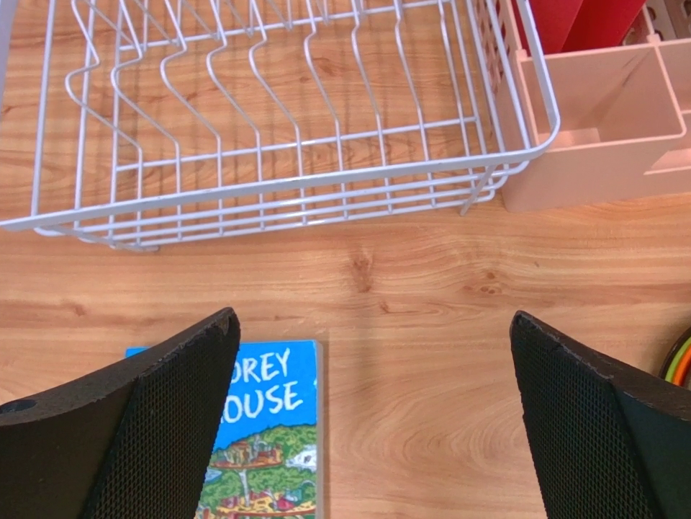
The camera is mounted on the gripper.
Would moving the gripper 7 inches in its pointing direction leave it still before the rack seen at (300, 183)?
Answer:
no
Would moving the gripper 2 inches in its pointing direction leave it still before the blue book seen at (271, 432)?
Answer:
no
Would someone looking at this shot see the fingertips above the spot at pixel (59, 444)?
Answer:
Yes.
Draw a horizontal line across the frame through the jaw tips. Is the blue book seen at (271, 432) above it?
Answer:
No.
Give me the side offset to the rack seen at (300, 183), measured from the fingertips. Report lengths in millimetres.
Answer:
Around 38 millimetres to the left.
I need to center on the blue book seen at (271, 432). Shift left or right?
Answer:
Left, as far as I can tell.
